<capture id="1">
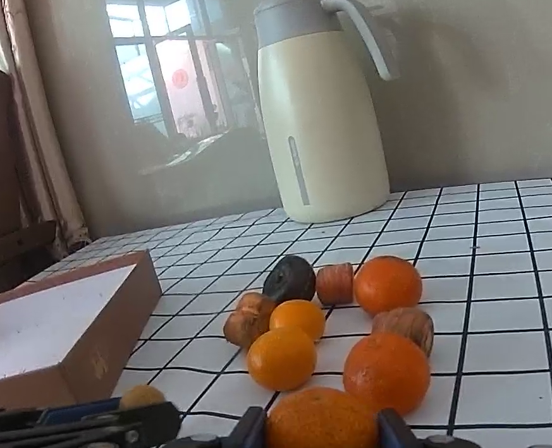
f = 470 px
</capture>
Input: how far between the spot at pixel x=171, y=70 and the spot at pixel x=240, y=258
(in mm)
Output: 397 millimetres
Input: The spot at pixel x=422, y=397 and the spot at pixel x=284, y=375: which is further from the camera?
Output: the spot at pixel x=284, y=375
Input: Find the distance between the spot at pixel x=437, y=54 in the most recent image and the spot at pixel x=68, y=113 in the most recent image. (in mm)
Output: 673 millimetres
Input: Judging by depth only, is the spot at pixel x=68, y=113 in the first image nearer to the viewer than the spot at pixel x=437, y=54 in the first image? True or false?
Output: false
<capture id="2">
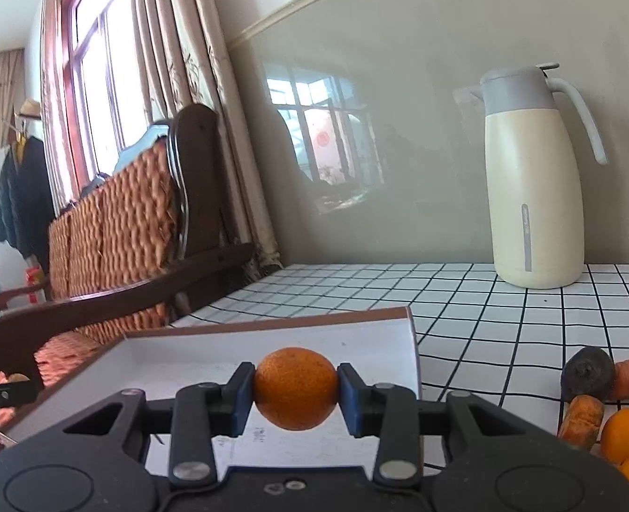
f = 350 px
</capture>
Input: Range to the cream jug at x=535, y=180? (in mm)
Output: 343 millimetres
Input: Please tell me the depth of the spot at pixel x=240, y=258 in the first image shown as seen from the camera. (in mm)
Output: 496 millimetres
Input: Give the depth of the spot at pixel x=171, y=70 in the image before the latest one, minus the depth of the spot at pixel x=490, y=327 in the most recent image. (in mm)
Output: 414 millimetres
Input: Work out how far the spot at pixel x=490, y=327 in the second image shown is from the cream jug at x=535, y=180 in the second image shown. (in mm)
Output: 179 millimetres
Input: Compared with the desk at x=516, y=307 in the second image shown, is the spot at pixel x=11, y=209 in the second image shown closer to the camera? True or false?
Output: false
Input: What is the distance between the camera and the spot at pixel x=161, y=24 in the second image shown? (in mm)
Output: 721 millimetres
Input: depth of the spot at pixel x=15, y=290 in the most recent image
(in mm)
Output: 1495 millimetres
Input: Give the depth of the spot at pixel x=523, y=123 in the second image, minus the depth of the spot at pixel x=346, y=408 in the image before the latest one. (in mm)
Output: 220 millimetres
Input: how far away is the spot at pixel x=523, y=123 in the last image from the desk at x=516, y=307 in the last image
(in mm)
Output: 213 millimetres
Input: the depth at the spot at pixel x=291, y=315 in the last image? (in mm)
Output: 465 millimetres
